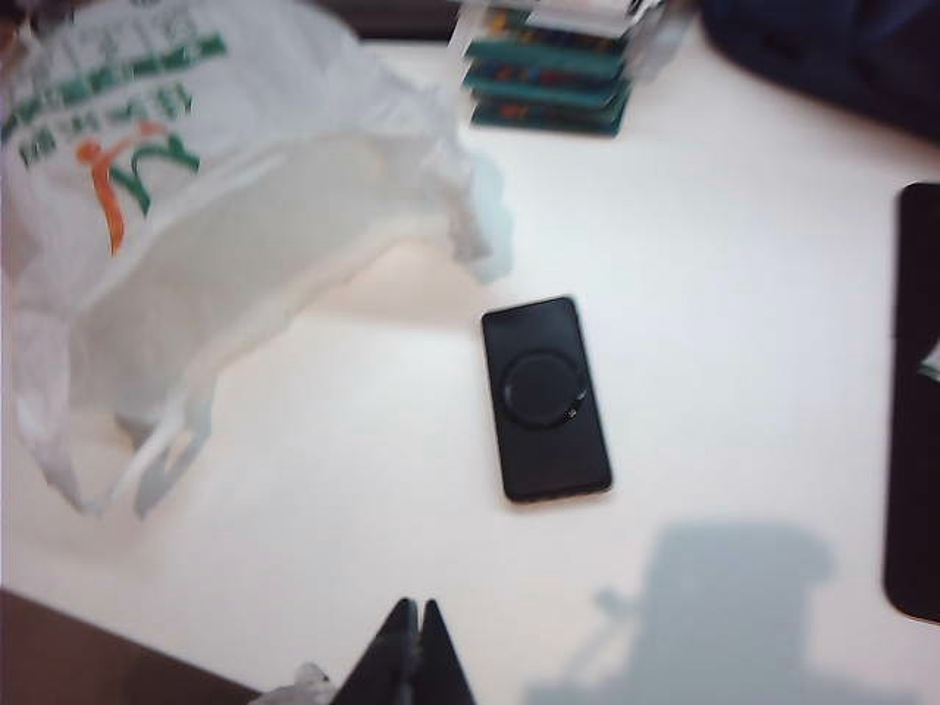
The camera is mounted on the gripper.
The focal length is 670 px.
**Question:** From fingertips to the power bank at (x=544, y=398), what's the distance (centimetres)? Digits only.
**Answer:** 35.3

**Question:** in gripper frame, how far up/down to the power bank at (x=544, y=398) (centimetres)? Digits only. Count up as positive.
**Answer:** -17.8

